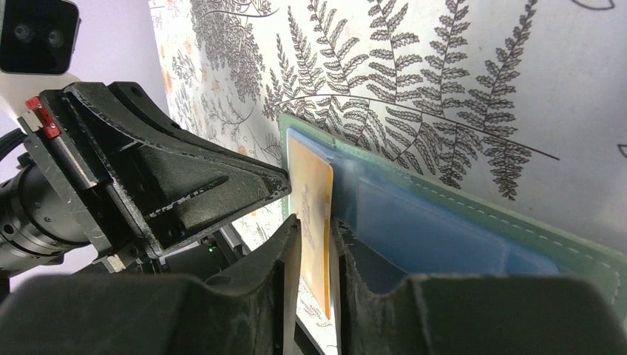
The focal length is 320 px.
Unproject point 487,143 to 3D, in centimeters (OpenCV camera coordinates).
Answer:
(4.8, -1.0, 8.9)

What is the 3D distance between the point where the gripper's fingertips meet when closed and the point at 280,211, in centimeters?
7.8

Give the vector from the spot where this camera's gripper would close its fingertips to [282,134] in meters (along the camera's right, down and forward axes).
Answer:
(-0.020, -0.046, 0.041)

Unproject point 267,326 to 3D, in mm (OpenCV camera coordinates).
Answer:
(-9, 28, 60)

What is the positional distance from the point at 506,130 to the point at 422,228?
0.044 metres

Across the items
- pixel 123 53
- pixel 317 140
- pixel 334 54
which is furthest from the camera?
pixel 123 53

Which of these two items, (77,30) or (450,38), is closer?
(450,38)

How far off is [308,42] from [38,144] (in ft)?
0.457

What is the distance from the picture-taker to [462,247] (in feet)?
0.331

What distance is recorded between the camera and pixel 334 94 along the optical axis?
0.140 m

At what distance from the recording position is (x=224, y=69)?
0.806ft

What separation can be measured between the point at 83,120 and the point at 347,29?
13.9cm

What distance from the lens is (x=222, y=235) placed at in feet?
1.280

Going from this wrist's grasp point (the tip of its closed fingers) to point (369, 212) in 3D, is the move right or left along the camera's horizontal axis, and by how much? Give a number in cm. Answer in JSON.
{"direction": "right", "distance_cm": 2.3}

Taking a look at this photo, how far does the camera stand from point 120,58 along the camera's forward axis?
1.643ft

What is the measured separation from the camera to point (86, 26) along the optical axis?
1.509 ft

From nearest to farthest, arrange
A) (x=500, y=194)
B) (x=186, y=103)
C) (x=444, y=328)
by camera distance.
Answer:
(x=444, y=328), (x=500, y=194), (x=186, y=103)

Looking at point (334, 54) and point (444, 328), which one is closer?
point (444, 328)

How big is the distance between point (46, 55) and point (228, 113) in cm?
11.6

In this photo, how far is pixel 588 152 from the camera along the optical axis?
0.070 m

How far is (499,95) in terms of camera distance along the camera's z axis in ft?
0.272

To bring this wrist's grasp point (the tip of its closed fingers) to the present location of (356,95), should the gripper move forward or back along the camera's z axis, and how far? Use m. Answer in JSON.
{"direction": "back", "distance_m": 0.020}

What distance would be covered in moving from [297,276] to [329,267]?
34 millimetres

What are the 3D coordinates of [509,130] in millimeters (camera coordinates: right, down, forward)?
(51, -13, 83)

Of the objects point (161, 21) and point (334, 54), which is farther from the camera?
point (161, 21)

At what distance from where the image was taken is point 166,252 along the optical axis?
0.178 meters

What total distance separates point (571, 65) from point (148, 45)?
58.6 cm
